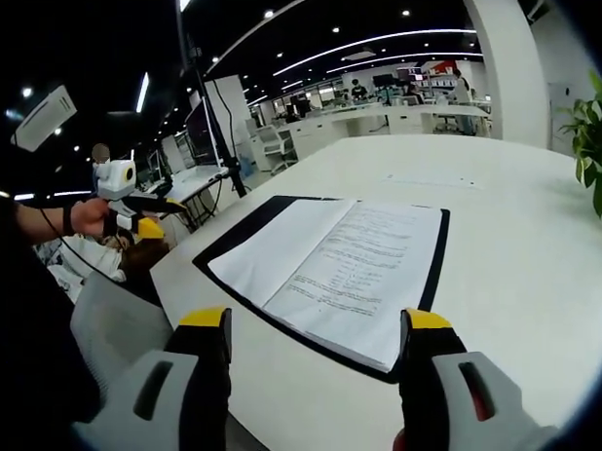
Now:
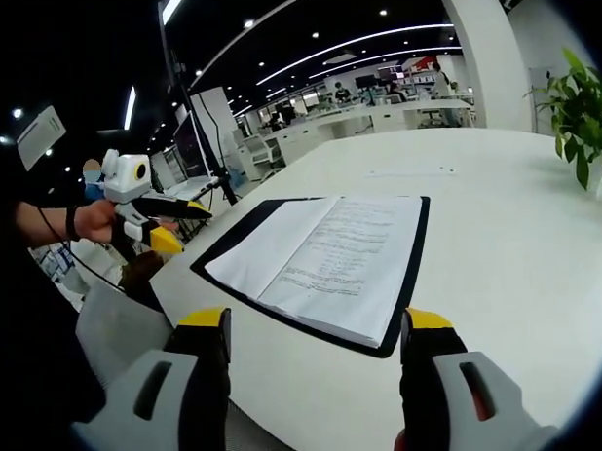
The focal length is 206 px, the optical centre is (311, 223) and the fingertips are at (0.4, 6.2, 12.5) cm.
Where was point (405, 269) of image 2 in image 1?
[423, 288]
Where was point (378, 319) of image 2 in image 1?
[391, 344]
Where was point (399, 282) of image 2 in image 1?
[416, 303]
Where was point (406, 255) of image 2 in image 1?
[424, 273]
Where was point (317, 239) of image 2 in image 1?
[330, 246]
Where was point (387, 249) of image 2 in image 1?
[404, 265]
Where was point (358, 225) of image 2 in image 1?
[375, 235]
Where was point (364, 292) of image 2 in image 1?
[380, 312]
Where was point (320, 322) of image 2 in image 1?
[331, 342]
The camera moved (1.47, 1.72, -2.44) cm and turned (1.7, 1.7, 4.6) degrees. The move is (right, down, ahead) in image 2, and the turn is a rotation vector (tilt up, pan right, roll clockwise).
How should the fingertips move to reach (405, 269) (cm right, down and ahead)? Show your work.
Match in image 1: (423, 288)
Lens distortion: too large to triangulate
Estimated depth ≈ 24.3 cm
Right of the camera ≈ 12.2 cm
Down from the camera ≈ 5.9 cm
Offset = (right, down, depth) − fingertips = (12.2, 5.9, 24.3) − (0.4, 6.2, 12.5) = (11.8, -0.3, 11.8) cm
Between the fingers? no
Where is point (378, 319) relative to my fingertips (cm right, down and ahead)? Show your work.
Match in image 1: (391, 344)
Lens distortion: too large to triangulate
Estimated depth ≈ 19.5 cm
Right of the camera ≈ 7.1 cm
Down from the camera ≈ 10.3 cm
Offset = (right, down, depth) − fingertips = (7.1, 10.3, 19.5) − (0.4, 6.2, 12.5) = (6.7, 4.1, 7.0) cm
Between the fingers? no
